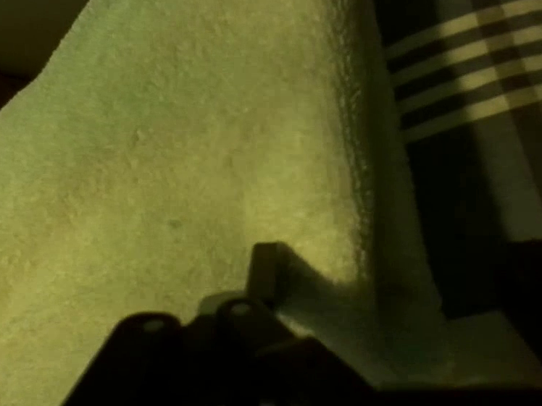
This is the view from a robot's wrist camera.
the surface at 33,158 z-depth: 220 mm
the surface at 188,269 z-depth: 175 mm
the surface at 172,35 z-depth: 195 mm
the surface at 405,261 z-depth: 160 mm
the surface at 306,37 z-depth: 168 mm
